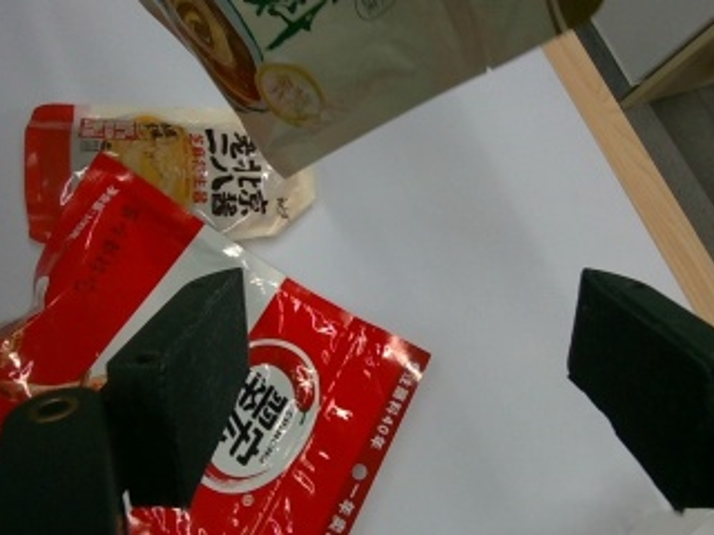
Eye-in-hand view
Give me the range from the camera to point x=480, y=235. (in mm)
360
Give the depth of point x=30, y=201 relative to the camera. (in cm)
27
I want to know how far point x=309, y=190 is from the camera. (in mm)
325
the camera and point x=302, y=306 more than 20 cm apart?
yep
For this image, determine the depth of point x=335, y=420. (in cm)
27
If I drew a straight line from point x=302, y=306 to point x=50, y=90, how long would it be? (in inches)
8
